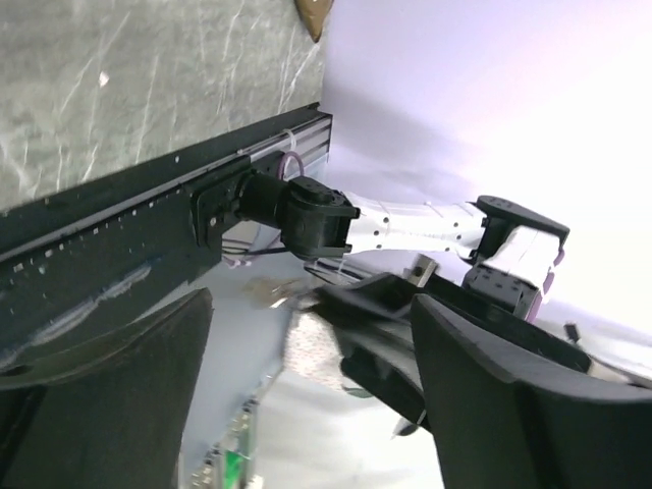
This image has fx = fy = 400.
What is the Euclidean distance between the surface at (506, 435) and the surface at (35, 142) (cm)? 31.6 cm
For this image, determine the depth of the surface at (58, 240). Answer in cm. 30.6 cm
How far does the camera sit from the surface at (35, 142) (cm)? 26.4 cm
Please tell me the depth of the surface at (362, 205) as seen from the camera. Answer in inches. 18.5 in
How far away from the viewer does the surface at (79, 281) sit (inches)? 13.0 in
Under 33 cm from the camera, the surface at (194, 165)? no
